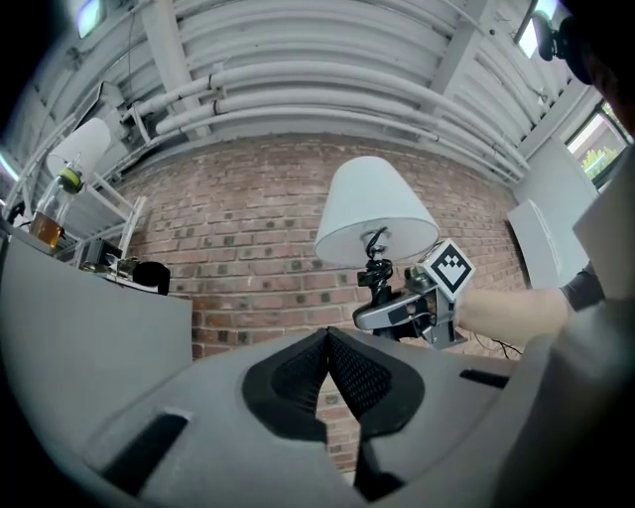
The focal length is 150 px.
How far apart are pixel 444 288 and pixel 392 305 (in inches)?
3.02

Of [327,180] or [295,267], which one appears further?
[327,180]

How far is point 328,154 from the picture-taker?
765 mm

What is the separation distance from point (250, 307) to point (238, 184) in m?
0.573

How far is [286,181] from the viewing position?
661 millimetres

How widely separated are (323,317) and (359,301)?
13.6 cm

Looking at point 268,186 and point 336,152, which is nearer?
point 268,186

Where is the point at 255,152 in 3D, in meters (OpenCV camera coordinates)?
(-0.384, -0.601, 0.731)

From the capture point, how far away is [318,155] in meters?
0.754

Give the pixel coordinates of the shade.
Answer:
(375, 211)

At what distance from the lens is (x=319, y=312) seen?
1.574 feet

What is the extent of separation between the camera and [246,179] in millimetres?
649

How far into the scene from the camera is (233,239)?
536mm

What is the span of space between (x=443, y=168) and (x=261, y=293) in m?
1.483

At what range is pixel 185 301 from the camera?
1.133 ft

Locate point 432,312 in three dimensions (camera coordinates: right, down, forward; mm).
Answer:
(164, 84, 186)

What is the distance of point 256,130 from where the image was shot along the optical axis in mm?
801

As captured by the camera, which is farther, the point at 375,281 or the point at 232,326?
the point at 232,326
